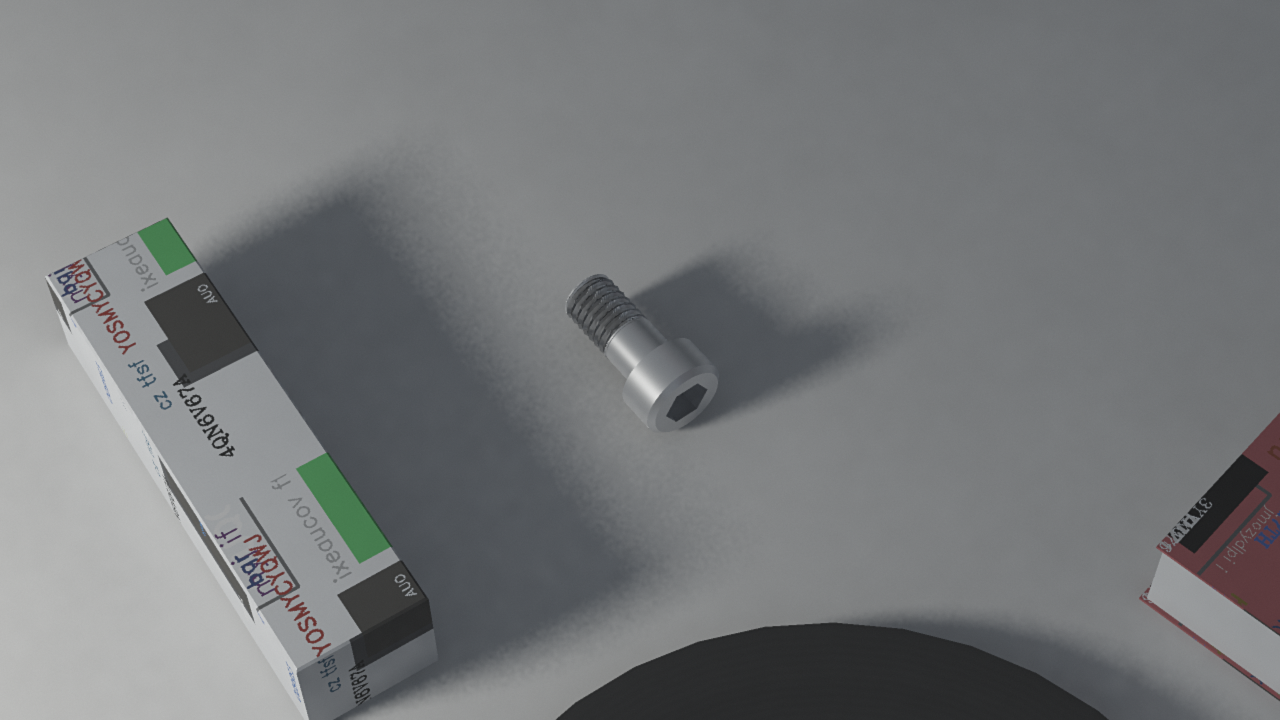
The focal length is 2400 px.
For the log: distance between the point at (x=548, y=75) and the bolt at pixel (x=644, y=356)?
15.5 cm
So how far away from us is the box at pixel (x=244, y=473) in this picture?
77.0 cm
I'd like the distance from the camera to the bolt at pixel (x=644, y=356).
81.6 cm
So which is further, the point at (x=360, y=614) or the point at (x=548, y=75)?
The point at (x=548, y=75)
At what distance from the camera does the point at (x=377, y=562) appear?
75.1 cm
